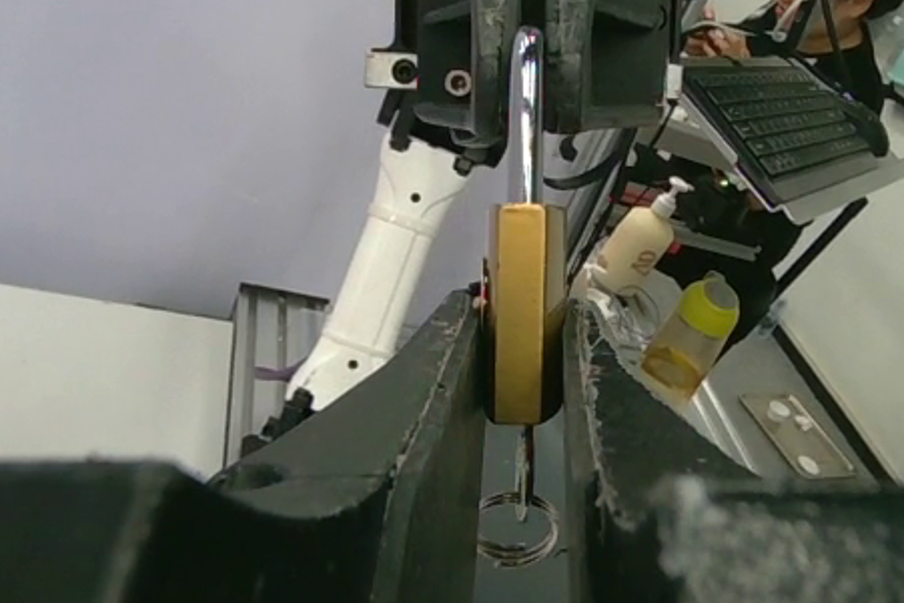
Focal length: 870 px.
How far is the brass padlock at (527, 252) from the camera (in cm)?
13.5
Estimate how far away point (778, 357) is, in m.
3.02
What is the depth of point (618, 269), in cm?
124.4
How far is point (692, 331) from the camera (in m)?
0.95
